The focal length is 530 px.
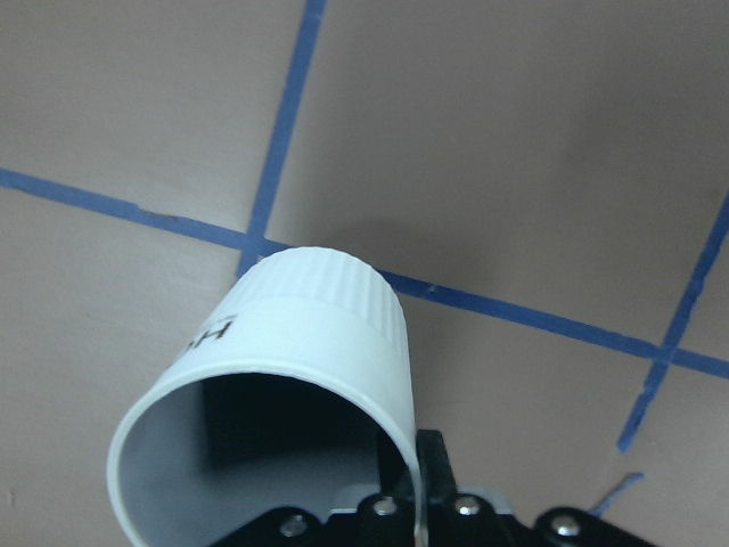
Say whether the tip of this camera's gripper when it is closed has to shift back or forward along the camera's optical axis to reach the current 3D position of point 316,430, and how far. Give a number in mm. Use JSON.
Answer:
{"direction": "forward", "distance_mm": 52}

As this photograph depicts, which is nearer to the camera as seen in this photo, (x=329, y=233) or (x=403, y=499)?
(x=403, y=499)

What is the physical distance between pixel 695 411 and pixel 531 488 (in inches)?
4.13

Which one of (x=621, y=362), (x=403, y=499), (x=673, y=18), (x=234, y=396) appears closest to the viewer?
(x=403, y=499)

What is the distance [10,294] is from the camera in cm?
29.4

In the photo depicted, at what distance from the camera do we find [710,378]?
0.302 m

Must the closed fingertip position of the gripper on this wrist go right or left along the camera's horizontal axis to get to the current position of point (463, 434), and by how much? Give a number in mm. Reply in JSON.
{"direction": "right", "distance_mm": 44}

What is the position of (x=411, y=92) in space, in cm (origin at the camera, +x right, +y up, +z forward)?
(2.3, 9.3, 26.9)

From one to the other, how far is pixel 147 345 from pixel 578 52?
0.912 feet

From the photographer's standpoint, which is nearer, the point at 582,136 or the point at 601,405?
the point at 582,136

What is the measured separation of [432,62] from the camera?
266 millimetres

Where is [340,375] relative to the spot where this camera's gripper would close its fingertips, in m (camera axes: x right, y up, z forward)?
(-0.019, 0.034, -0.034)

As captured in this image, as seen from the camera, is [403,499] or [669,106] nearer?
[403,499]

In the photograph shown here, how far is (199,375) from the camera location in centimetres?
12.1

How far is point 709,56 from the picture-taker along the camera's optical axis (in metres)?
0.265

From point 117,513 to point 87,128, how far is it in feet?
0.694

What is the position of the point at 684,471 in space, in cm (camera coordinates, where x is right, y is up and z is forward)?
(18.9, -11.7, 31.5)

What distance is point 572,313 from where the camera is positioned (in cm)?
29.4

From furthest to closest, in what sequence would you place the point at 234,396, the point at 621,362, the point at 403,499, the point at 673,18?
the point at 621,362 → the point at 673,18 → the point at 234,396 → the point at 403,499

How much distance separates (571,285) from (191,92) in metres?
0.226

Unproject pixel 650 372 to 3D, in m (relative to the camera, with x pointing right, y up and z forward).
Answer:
(0.162, -0.055, 0.301)

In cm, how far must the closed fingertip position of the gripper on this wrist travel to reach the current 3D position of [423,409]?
15.0

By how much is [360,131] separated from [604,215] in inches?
5.40

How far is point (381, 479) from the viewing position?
0.132 m

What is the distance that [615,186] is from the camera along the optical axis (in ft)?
0.916

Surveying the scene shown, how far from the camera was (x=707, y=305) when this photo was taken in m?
0.293

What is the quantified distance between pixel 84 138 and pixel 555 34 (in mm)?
246
